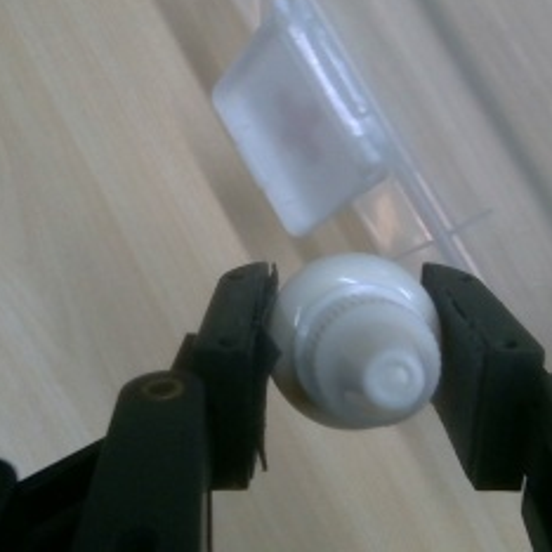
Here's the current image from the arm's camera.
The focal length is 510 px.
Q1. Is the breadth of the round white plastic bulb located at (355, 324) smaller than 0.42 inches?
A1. no

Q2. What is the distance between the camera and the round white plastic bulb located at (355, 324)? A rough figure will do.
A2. roughly 0.08 metres

